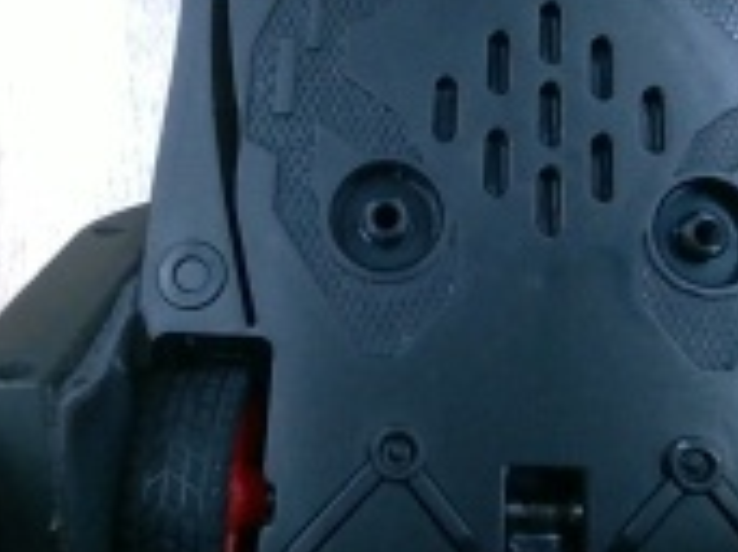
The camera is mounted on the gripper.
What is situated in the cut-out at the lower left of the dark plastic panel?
A wheel with a dark, treaded tyre is situated in the cut-out.
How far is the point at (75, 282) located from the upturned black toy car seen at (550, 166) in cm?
3.9 centimetres.
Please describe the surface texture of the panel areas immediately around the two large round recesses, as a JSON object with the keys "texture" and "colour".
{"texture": "fine raised mesh-like pattern", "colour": "black"}
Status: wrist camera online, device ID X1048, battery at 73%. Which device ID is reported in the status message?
Device ID X1048.
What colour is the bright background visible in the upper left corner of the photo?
The background in the upper left corner is white.
